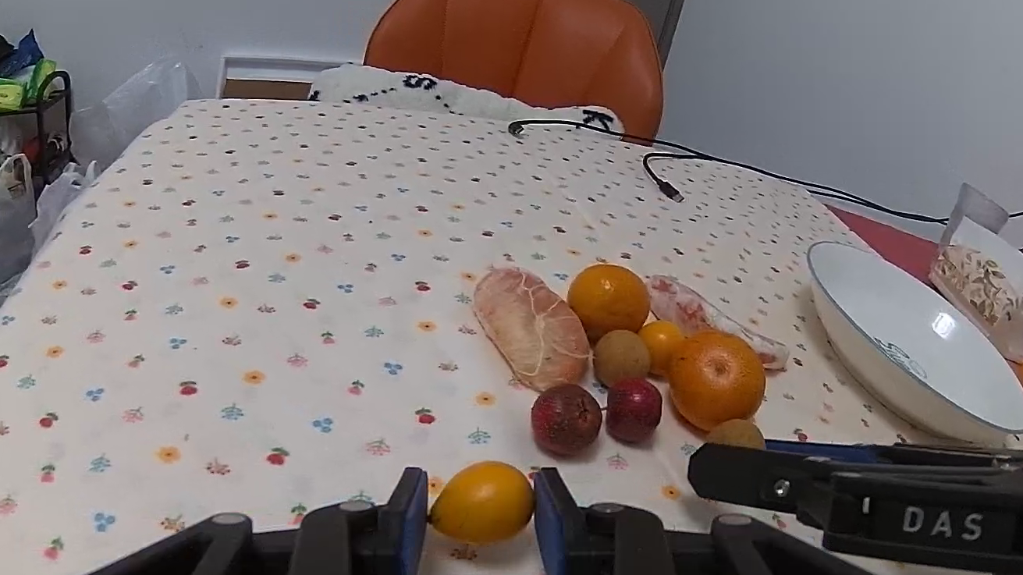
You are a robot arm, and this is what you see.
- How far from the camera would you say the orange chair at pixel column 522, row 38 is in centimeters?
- about 86.4 centimetres
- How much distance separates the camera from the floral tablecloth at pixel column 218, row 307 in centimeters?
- about 23.1 centimetres
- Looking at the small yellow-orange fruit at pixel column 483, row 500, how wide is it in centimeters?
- about 2.4 centimetres
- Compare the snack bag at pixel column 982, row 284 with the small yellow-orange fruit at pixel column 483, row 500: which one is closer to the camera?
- the small yellow-orange fruit
